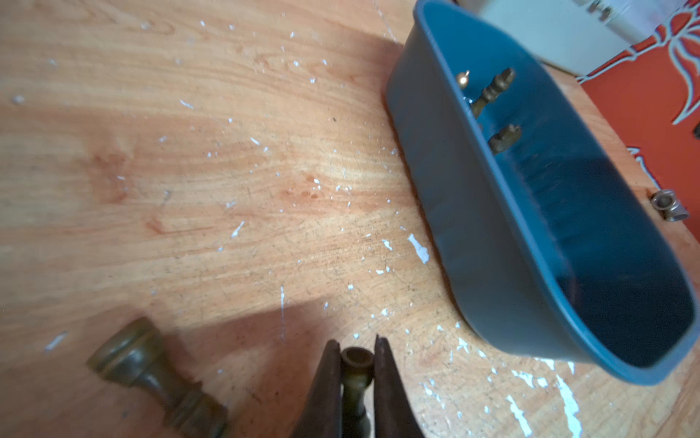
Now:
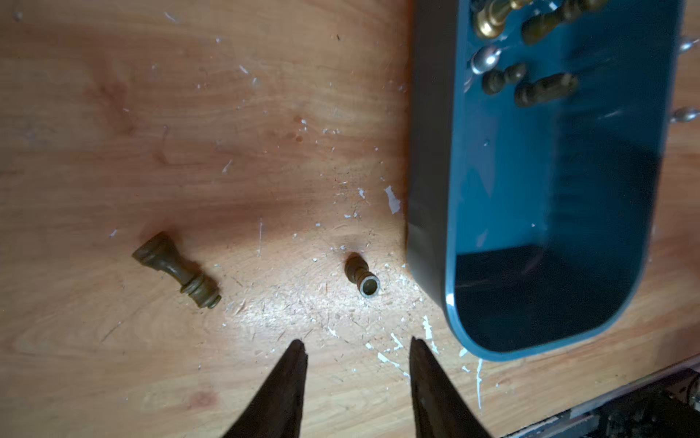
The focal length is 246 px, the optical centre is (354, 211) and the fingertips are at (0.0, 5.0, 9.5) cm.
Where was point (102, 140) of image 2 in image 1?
[78, 211]
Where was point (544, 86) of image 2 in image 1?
[498, 138]
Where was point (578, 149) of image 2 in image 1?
[547, 181]
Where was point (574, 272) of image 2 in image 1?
[620, 284]
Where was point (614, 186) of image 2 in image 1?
[596, 192]
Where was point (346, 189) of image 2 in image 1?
[371, 242]
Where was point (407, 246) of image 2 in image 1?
[455, 296]
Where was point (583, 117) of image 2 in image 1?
[535, 158]
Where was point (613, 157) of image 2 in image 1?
[578, 173]
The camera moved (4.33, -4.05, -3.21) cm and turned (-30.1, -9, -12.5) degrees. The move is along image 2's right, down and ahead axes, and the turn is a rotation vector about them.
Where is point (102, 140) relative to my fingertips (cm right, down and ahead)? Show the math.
Same point in image 1: (78, 211)
Lens distortion: small
Without the rotation = (78, 211) rotated by (30.1, 9, 12.5) degrees = (128, 17)
Parallax in y = 17 - 140 = -123 px
Pixels from centre = 17 - 211 = -194 px
Depth = (focal length * move down - pixels from centre * move ahead) / parallax = (246 * (-4.05) - (-194) * (-3.21)) / (-123) = (-996.3 - 622.74) / (-123) = -1619.04 / (-123) = 13.2 cm
Right of the camera ≈ -13.6 cm
Down from the camera ≈ -3.6 cm
Offset = (right, down, depth) - fingertips = (-13.6, -3.6, 13.2) - (0.0, 5.0, 9.5) = (-13.6, -8.6, 3.7) cm
Is that point where the fingertips would close? no
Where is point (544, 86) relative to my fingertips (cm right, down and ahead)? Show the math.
Same point in image 1: (498, 138)
Lens distortion: small
Without the rotation = (498, 138) rotated by (30.1, 9, 12.5) degrees = (664, -11)
Parallax in x = 664 - 544 = 120 px
Pixels from centre = 664 - 354 = 310 px
Depth = (focal length * move right - pixels from centre * move ahead) / parallax = (246 * 4.33 - 310 * (-3.21)) / 120 = (1065.18 - (-995.1)) / 120 = 2060.28 / 120 = 17.2 cm
Right of the camera ≈ 13.3 cm
Down from the camera ≈ -8.2 cm
Offset = (right, down, depth) - fingertips = (13.3, -8.2, 17.2) - (0.0, 5.0, 9.5) = (13.3, -13.2, 7.7) cm
Is that point where the fingertips would close? no
